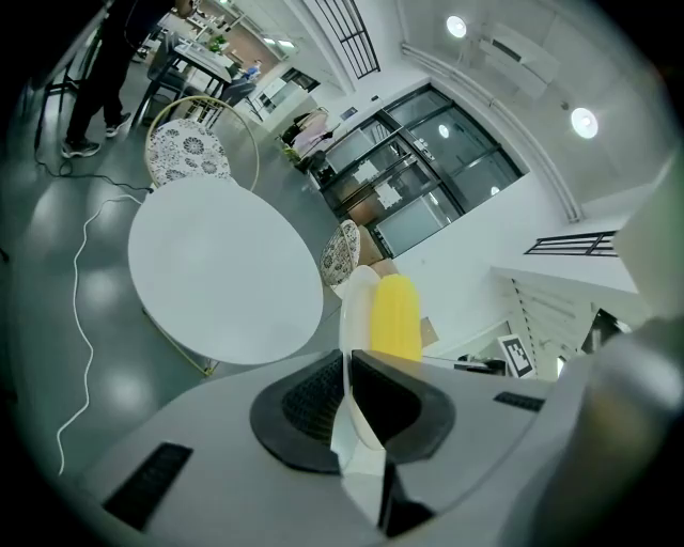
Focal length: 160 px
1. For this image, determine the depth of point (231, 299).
25.4 centimetres
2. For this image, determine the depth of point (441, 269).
295.2 centimetres
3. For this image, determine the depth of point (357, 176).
364.2 centimetres
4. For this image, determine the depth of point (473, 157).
268.8 centimetres
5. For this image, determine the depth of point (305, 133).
316.7 centimetres
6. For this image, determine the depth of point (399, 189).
340.4 centimetres
